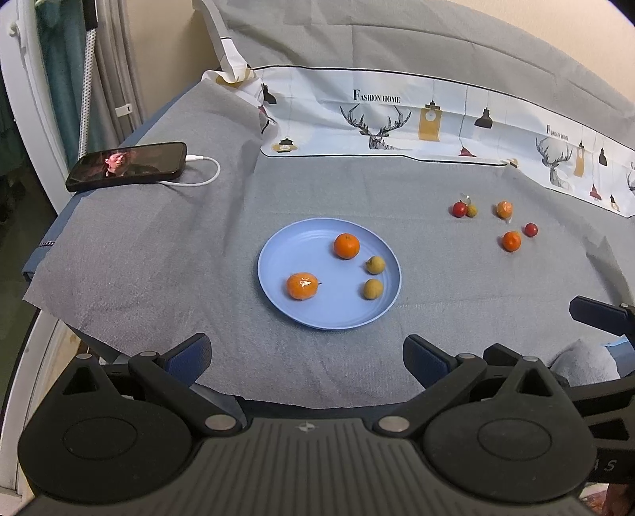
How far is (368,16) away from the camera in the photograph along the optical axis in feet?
1.704

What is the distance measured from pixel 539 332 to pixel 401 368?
0.259m

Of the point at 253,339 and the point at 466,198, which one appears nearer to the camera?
the point at 253,339

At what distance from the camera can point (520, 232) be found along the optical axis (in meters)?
0.514

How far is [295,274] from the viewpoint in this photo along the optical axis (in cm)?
38.3

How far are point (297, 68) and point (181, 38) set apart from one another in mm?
473

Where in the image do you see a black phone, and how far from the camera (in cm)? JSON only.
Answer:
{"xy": [127, 166], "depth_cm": 29.7}

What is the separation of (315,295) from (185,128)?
0.320 metres

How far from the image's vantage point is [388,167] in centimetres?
62.6

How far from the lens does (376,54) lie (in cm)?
58.1

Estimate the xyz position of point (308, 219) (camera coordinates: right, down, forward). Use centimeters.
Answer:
(-0.2, -7.1, 45.9)

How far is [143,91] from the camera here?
0.815 meters

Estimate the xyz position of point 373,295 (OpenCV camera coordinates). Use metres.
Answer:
(0.085, 0.041, 0.387)

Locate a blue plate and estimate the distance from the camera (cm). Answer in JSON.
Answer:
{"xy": [278, 254], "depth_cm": 42.8}

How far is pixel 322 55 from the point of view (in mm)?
585

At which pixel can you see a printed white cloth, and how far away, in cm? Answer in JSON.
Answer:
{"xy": [397, 115], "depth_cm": 68.3}

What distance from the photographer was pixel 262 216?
1.627 feet

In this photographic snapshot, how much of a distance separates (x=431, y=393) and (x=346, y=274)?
35.1 cm

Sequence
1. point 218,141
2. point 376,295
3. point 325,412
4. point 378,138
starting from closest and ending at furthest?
point 325,412 < point 376,295 < point 218,141 < point 378,138

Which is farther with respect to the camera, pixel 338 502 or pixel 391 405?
pixel 391 405
